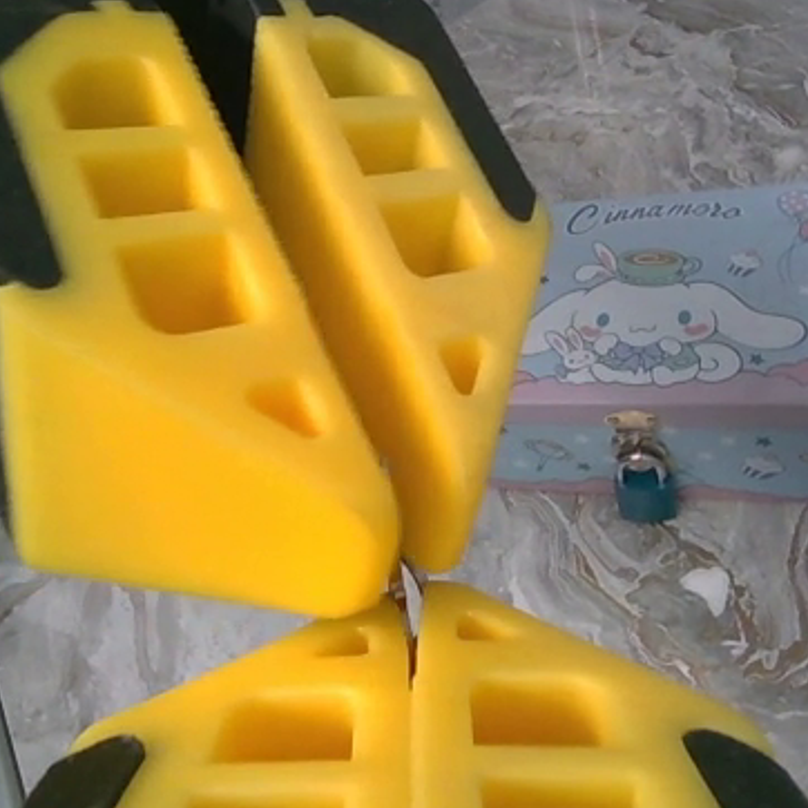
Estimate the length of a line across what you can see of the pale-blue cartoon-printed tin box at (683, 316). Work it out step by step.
Actual size ≈ 13.4 cm
Edges: (677, 481), (688, 194)
Size in pixels = √((688 - 677)² + (481 - 194)²) = 287 px
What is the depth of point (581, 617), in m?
0.37
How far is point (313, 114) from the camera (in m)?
0.10
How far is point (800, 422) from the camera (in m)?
0.34
